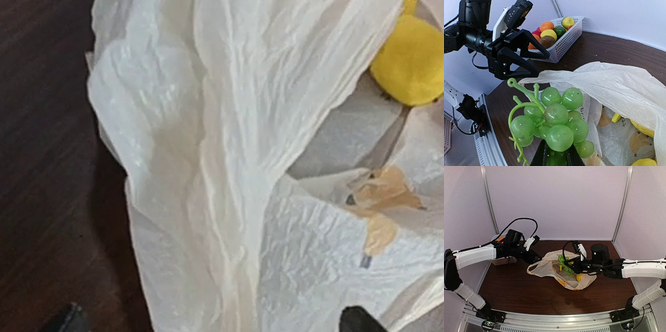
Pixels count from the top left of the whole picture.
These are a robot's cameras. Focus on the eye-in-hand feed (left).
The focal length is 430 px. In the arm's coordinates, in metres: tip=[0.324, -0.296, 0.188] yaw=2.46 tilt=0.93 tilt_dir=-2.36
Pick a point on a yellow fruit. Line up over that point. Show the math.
Yellow fruit: pixel (412, 59)
Going straight down, the gripper lands at: (175, 325)
Error right in the picture ≈ 0.170 m
Error up in the picture ≈ 0.181 m
Picture right, in the arm's axes = (cos(yaw), sin(yaw)) = (cos(2.46), sin(2.46)) = (-0.777, 0.630)
Picture up, in the arm's axes = (-sin(yaw), cos(yaw)) = (-0.630, -0.777)
Move = error right × picture right + error up × picture up = 0.170 × (-0.777, 0.630) + 0.181 × (-0.630, -0.777) = (-0.246, -0.034) m
Target = tip + move = (0.324, -0.296) + (-0.246, -0.034) = (0.078, -0.330) m
Distance to move = √((-0.246)² + (-0.034)²) = 0.248 m
Lined up to begin with (within 0.02 m)? 0.248 ≥ 0.02, so no
